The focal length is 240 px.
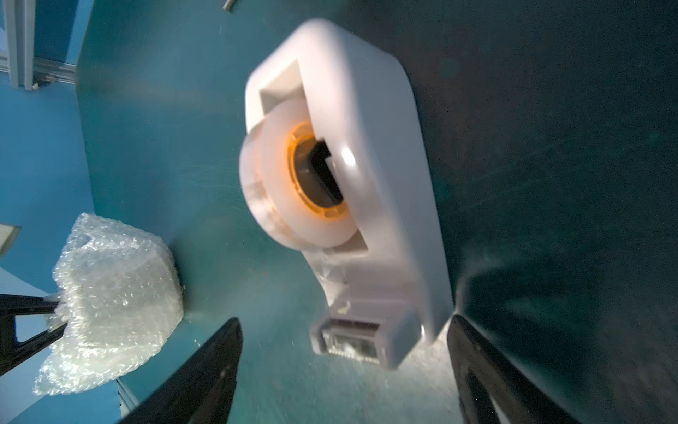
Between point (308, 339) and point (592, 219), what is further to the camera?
point (308, 339)

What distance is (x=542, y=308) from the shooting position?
0.278 feet

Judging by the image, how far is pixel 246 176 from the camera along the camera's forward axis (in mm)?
83

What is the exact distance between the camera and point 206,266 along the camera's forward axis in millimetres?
237

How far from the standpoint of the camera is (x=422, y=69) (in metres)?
0.10

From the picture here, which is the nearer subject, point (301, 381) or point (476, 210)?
point (476, 210)

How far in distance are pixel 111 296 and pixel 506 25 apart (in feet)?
1.09

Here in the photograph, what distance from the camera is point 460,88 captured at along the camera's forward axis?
94mm

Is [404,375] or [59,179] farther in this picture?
[59,179]

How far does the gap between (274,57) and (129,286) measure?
25.9 centimetres

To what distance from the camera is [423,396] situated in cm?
11.4

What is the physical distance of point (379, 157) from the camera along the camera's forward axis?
0.07 m

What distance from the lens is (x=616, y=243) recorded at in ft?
0.24

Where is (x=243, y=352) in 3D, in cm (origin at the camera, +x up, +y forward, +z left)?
(-12.3, 20.9, 8.4)

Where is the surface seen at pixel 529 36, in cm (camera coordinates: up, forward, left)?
(5.2, 8.0, -6.5)

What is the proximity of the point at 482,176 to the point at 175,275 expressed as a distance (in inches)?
12.27

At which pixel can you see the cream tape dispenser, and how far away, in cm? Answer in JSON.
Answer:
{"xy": [367, 176], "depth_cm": 7.2}
